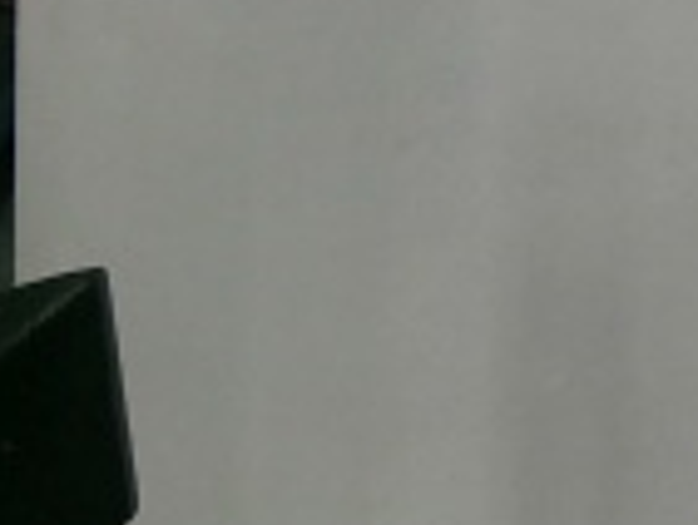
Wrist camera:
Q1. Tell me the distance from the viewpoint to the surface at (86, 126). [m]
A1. 0.219m

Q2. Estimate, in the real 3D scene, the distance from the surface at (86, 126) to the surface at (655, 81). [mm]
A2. 109mm

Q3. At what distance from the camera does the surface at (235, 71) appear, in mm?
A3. 213mm

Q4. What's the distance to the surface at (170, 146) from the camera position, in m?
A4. 0.215m

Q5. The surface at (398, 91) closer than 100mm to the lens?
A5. no

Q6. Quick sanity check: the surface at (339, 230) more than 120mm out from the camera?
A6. yes

